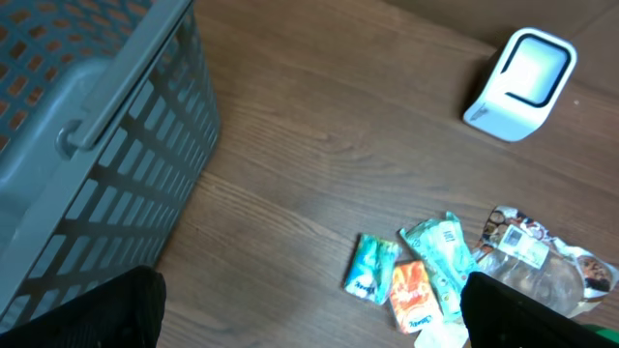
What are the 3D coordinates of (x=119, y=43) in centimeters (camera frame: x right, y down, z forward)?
(-23.8, -16.5, 38.8)

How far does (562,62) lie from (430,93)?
0.538ft

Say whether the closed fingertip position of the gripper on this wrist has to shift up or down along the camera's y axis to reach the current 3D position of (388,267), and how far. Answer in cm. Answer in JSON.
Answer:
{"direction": "down", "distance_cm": 7.9}

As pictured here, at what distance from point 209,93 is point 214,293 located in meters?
0.248

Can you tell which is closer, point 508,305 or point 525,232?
point 508,305

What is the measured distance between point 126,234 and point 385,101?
37.8 centimetres

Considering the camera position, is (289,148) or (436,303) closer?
(436,303)

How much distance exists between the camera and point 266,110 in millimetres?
462

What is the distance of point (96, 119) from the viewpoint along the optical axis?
154 millimetres

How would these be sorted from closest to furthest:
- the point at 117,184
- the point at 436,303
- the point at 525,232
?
the point at 117,184 < the point at 436,303 < the point at 525,232

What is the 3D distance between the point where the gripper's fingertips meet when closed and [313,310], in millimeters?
334

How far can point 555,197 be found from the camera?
44.9 centimetres

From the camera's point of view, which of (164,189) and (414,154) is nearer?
(164,189)

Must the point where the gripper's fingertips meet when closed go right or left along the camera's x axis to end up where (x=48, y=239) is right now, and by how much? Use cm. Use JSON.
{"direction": "left", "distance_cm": 12.5}

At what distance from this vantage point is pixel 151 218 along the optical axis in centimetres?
30.9

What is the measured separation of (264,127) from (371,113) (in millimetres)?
160

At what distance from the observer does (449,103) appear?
47.8cm

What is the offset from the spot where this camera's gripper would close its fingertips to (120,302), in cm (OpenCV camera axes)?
(-4.6, -0.2, -1.9)

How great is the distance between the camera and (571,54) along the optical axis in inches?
15.90

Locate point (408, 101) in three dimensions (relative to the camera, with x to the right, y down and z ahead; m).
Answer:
(0.149, -0.113, 0.476)

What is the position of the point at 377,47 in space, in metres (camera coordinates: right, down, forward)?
(0.106, -0.202, 0.497)

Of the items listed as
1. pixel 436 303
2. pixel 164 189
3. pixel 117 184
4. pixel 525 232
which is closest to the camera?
pixel 117 184

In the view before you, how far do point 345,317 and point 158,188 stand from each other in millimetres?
273

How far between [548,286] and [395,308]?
18.6 cm

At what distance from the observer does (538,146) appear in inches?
18.38

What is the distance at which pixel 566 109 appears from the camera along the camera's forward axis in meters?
0.484

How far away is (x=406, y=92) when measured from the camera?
1.574 feet
